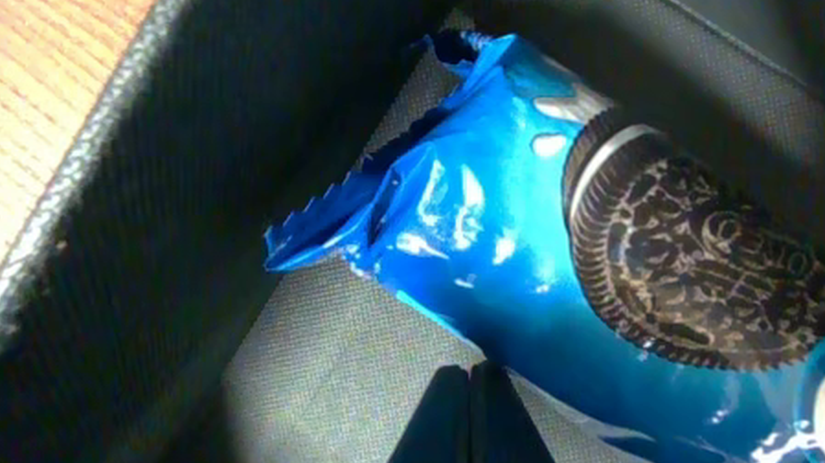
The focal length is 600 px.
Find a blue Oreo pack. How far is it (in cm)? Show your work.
Position in the image: (530, 217)
Edge pixels: (621, 448), (754, 204)
Span in the image = sqrt((754 - 621)^2 + (448 - 204)^2) = 278 px
Actual span ≈ 3.9 cm
Distance = focal length * actual span / span in the image = 600 * 3.9 / 278 = 8.4 cm
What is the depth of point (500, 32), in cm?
11.7
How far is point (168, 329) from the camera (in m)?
0.09
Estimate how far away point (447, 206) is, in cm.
8.3
